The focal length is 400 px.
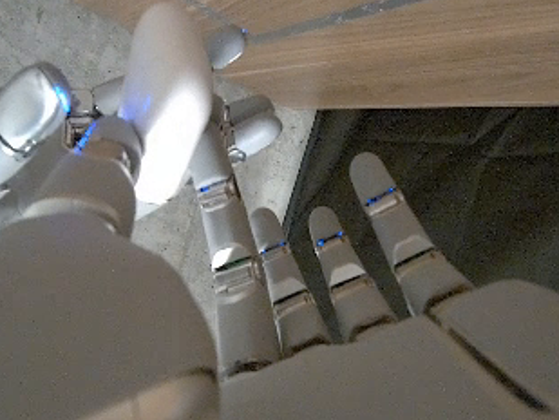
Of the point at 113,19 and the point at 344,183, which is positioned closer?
the point at 113,19

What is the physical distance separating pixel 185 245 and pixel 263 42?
39.4 cm

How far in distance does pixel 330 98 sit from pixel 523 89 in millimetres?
322

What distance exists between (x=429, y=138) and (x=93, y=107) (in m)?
0.53

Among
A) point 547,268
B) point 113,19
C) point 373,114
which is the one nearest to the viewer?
point 547,268

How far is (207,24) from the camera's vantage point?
57.4cm

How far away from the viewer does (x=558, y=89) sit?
0.47 meters

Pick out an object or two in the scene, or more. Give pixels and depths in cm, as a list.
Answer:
- case (169, 76): 12.2 cm

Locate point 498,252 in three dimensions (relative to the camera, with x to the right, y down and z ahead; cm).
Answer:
(28.3, 5.3, 53.1)

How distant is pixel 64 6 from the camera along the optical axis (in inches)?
24.68

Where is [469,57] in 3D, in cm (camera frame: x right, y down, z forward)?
(20.1, -14.6, 45.4)

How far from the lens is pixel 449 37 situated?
1.404 feet

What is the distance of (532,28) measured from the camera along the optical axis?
1.229 ft

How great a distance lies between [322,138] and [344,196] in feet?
0.46

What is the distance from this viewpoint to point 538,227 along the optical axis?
19.81 inches

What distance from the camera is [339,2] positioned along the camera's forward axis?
1.387ft

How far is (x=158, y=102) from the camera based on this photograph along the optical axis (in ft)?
0.40
